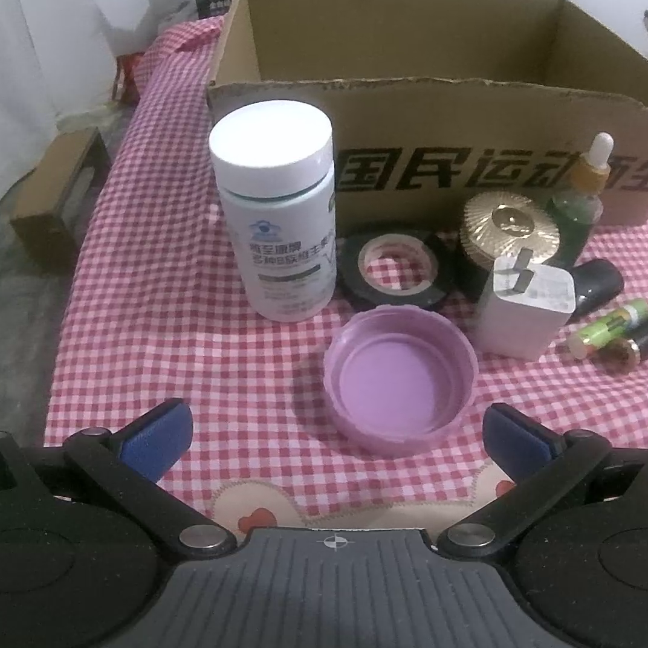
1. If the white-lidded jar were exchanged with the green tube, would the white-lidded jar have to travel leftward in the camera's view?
No.
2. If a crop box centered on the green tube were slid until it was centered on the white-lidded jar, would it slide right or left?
Left.
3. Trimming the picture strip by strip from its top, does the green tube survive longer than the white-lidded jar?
Yes.
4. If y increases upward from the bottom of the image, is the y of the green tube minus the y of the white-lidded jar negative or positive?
Negative.
